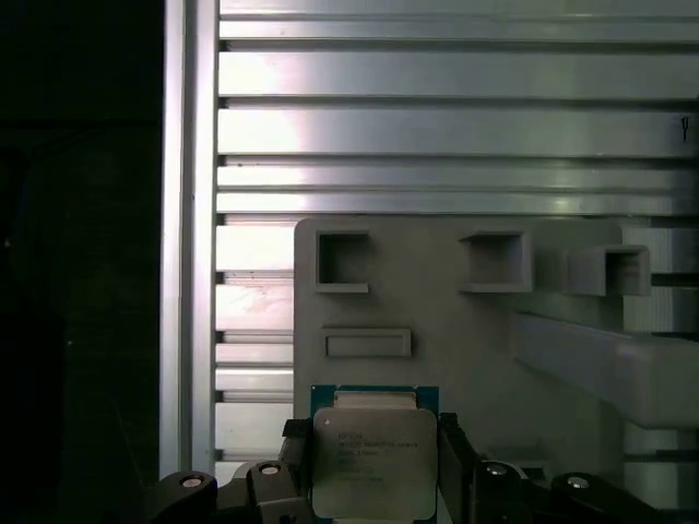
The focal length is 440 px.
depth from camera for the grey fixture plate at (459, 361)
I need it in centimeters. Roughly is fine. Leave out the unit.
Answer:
28
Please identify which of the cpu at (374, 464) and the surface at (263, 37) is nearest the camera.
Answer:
cpu at (374, 464)
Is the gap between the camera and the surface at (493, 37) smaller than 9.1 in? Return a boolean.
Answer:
false
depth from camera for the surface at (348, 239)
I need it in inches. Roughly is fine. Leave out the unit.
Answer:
11
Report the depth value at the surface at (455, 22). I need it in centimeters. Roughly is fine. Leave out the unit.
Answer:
30
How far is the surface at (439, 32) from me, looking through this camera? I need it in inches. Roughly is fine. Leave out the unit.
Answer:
12
